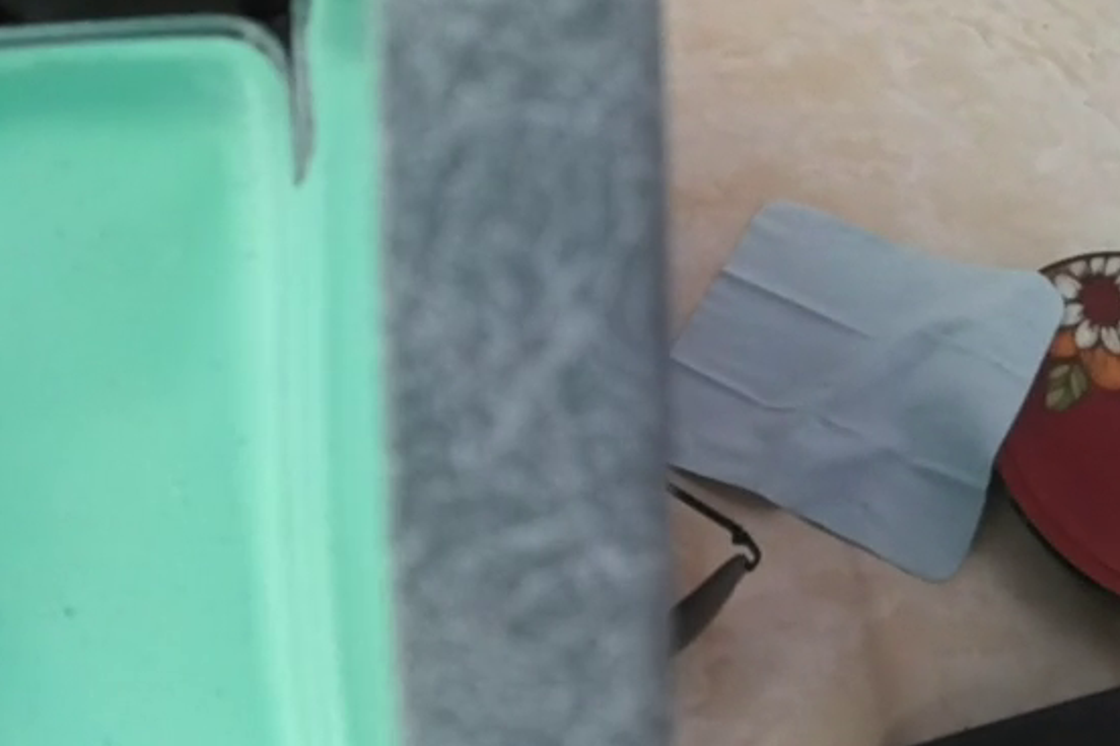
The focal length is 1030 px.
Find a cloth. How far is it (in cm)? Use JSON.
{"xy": [853, 371], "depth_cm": 38.7}
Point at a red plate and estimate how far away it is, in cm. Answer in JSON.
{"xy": [1096, 451], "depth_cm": 35.6}
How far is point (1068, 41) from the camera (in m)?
0.49
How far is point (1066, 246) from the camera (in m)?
0.42
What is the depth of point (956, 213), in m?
0.43
